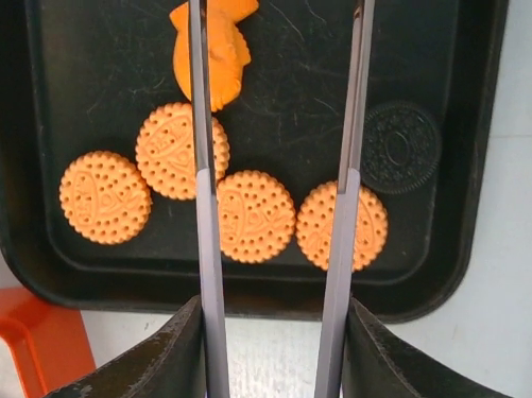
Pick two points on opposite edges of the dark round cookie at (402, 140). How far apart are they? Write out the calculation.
Actual span ≈ 4.4 cm
Edge pixels: (398, 193), (405, 102)
Span in pixels = √((405 − 398)² + (193 − 102)²) = 91 px
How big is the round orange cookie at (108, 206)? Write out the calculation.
Actual span ≈ 4.8 cm
Edge pixels: (79, 158), (129, 239)
Span in pixels = √((129 − 79)² + (239 − 158)²) = 95 px
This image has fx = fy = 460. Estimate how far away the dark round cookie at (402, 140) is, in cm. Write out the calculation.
Distance = focal length × actual span ÷ span in pixels = 460 × 4.4 ÷ 91 = 22.2 cm
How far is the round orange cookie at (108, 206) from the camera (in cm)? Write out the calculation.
Distance = focal length × actual span ÷ span in pixels = 460 × 4.8 ÷ 95 = 23.2 cm
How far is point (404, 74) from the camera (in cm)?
22.6
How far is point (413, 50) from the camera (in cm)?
22.3
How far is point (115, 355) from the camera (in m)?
0.278
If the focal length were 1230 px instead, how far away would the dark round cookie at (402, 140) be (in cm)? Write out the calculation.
Distance = focal length × actual span ÷ span in pixels = 1230 × 4.4 ÷ 91 = 59.5 cm
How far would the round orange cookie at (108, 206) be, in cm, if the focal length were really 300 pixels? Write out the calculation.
Distance = focal length × actual span ÷ span in pixels = 300 × 4.8 ÷ 95 = 15.2 cm
